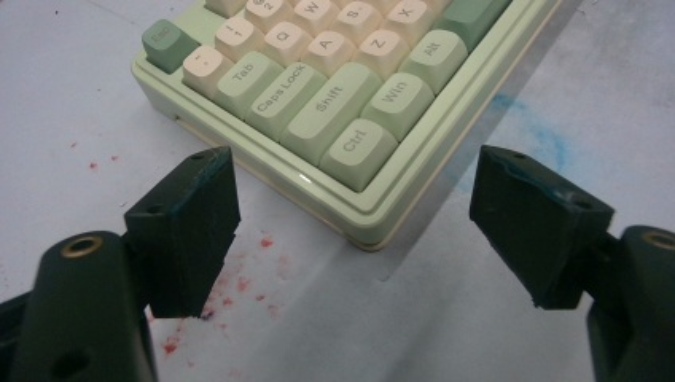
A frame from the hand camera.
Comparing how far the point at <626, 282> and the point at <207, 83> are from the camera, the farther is the point at <207, 83>.
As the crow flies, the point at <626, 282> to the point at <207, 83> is 6 in.
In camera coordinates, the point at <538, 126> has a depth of 5 in.
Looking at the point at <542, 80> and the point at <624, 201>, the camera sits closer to the point at <624, 201>.
